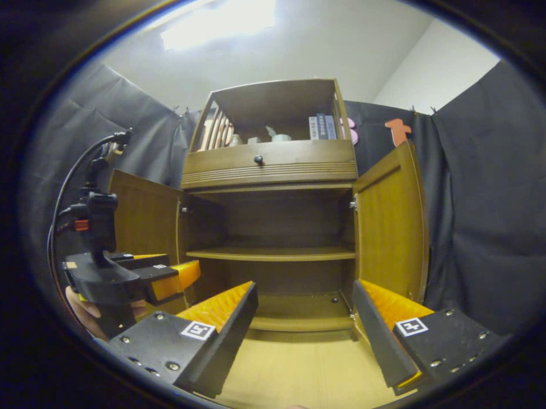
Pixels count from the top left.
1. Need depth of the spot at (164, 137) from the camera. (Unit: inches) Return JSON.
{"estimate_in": 36.2}
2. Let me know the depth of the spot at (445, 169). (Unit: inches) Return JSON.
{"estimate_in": 28.5}
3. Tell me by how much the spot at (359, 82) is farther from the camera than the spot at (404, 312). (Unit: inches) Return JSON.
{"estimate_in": 67.6}
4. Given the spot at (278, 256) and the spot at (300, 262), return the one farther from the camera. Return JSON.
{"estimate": "spot at (300, 262)"}
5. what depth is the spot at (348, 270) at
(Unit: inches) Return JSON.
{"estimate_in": 22.8}
